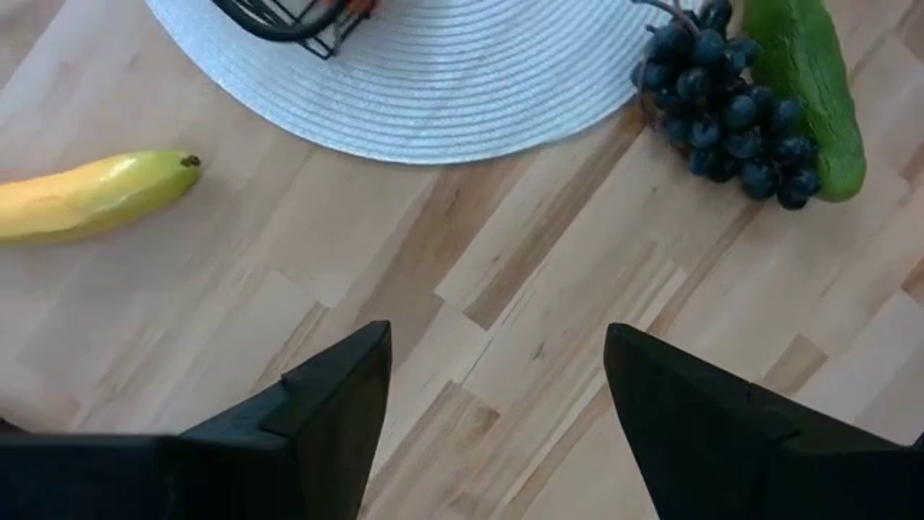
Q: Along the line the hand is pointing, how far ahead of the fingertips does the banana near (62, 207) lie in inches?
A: ~5.6 in
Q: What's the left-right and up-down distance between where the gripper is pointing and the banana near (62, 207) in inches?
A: 8.8 in to the left and 0.0 in up
